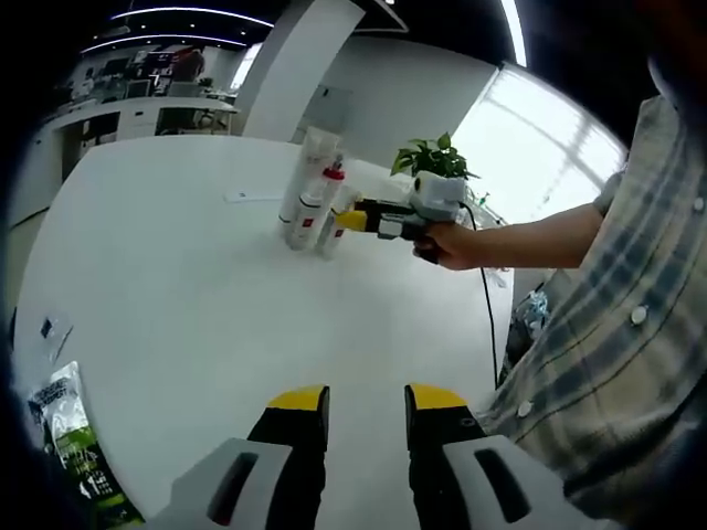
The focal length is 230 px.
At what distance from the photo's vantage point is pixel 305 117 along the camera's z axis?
2.864 meters

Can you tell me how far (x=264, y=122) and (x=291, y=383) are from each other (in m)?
2.806

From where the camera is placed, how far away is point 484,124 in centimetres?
180.9

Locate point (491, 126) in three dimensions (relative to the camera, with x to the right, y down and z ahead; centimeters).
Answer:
(132.7, -159.9, 177.9)

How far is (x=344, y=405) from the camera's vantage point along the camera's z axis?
8.49 inches

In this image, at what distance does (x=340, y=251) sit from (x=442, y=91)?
2.714 meters

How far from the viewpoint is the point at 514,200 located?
189.3 cm

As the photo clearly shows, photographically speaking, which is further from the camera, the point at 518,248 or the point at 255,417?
the point at 518,248

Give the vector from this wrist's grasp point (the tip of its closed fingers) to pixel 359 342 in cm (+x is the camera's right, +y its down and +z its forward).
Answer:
(-0.3, 3.0, 16.6)

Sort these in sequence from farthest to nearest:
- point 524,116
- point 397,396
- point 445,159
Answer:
1. point 524,116
2. point 445,159
3. point 397,396

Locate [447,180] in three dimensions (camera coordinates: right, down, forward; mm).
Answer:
(122, -144, 303)

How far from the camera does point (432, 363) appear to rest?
1.054 ft

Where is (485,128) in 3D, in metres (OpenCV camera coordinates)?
(1.273, -1.581, 1.822)

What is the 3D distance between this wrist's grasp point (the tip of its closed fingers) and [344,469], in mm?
130

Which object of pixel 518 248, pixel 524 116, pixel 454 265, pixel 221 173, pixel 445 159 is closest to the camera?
pixel 518 248

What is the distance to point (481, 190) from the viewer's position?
206.3 centimetres

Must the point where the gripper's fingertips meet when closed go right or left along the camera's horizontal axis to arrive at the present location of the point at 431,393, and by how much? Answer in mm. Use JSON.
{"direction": "right", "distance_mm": 34}

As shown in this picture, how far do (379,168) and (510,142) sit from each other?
158.2cm

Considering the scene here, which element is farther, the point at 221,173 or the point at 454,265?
the point at 221,173

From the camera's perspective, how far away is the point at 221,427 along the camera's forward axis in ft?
0.460

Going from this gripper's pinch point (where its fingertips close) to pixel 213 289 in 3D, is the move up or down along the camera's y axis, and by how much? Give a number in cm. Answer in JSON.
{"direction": "up", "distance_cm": 3.8}

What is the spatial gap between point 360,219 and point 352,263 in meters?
0.110

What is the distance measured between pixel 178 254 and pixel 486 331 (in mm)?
601

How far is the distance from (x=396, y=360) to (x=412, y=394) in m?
0.206

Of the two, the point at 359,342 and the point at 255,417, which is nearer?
the point at 255,417

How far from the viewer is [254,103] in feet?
5.691

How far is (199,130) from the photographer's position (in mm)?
2463
